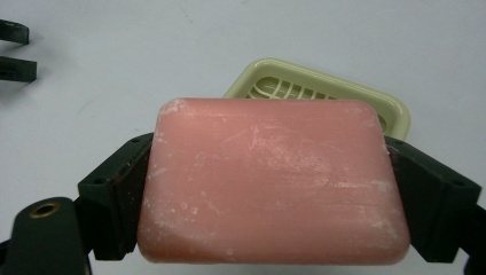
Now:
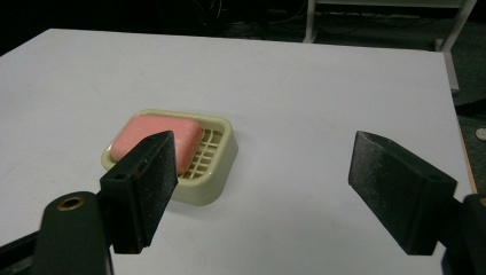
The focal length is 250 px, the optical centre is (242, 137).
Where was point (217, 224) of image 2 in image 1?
hidden
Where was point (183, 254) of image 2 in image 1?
out of view
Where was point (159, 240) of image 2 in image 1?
hidden
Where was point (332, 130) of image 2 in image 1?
out of view
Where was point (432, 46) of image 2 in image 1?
out of view
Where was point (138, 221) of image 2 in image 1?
on the gripper
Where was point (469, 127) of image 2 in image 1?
out of view
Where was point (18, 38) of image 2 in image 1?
out of view
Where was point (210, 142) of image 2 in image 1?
hidden
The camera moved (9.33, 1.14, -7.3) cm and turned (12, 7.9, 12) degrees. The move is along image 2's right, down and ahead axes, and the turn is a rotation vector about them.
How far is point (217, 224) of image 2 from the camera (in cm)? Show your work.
Match in image 1: hidden, so can't triangulate
Depth by eye ≈ 21.8 cm
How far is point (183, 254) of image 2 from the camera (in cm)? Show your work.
Match in image 1: out of view, so can't triangulate
Depth by eye ≈ 20.4 cm
